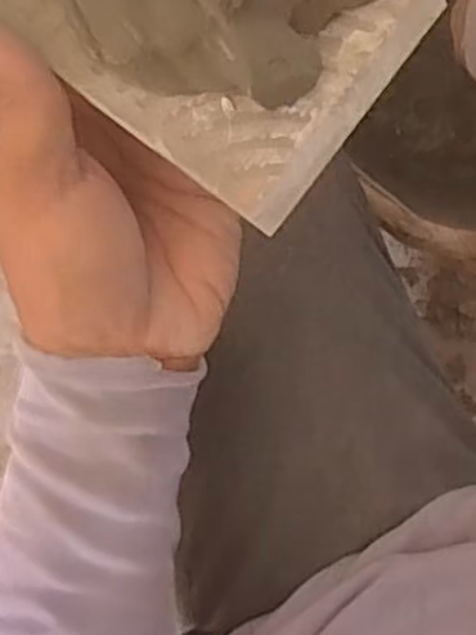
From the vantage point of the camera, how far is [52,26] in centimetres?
23.6

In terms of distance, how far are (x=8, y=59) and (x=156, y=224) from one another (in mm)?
70

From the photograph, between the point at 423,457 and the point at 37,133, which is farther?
the point at 423,457

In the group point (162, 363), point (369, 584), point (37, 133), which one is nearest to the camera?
point (37, 133)

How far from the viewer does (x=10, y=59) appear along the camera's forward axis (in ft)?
0.753

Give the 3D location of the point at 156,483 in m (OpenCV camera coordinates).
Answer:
(-0.027, 0.057, 0.285)

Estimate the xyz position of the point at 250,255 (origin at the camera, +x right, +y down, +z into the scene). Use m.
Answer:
(0.007, -0.030, 0.376)

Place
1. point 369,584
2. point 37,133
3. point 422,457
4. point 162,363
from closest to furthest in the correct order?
point 37,133 → point 162,363 → point 369,584 → point 422,457

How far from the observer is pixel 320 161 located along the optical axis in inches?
9.47

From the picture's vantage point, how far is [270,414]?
0.374m

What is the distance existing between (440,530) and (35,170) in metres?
0.233

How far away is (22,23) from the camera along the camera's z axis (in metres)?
0.235

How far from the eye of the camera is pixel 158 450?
0.282 meters

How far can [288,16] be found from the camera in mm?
222

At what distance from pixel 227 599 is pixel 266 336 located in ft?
0.420

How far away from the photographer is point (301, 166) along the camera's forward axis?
0.238 m

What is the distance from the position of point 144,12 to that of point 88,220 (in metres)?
0.063

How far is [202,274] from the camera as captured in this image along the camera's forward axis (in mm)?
267

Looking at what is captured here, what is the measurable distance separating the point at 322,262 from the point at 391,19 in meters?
0.164

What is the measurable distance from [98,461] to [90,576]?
43 mm

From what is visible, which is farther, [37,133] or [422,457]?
[422,457]

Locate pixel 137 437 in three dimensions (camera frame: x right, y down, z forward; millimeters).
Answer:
(-33, 40, 275)

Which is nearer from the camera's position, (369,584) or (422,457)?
(369,584)
